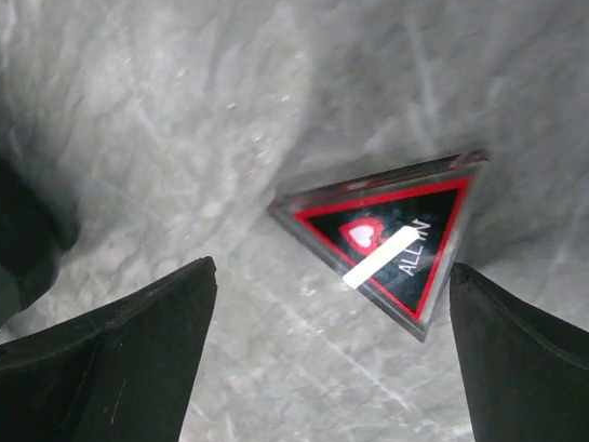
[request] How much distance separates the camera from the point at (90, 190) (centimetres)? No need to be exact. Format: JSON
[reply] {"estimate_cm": 19}
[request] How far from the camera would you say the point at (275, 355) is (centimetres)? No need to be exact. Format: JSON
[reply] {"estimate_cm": 20}
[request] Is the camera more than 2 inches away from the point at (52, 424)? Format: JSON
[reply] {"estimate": true}
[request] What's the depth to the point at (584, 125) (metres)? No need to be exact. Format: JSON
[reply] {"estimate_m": 0.11}
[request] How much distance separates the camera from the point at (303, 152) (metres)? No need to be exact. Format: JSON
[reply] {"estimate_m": 0.15}
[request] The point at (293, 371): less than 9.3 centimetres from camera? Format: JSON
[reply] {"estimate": false}
